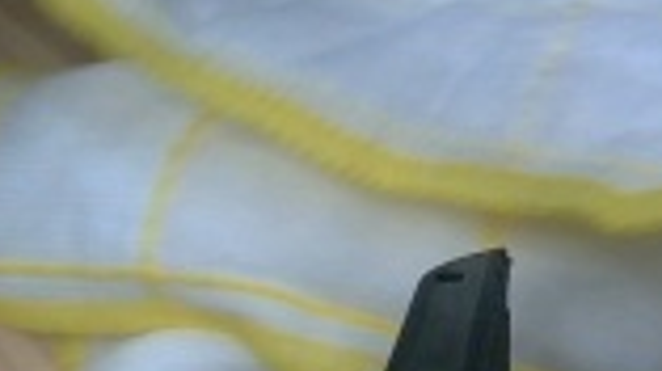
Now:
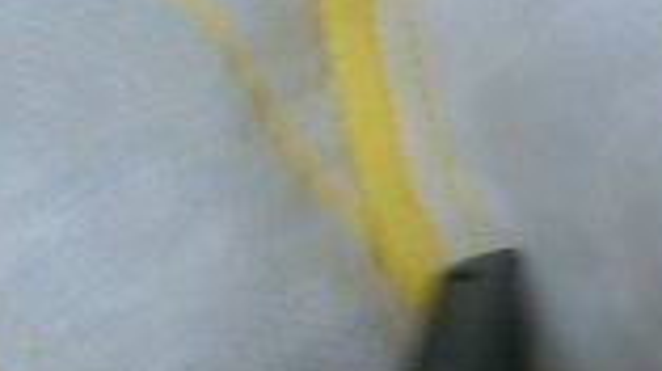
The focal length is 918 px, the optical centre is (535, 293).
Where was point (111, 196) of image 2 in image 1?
hidden
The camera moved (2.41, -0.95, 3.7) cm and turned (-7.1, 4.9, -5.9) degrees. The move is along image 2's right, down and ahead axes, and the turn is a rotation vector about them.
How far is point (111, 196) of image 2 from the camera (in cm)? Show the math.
In image 1: hidden, so can't triangulate
Estimated depth ≈ 8.3 cm
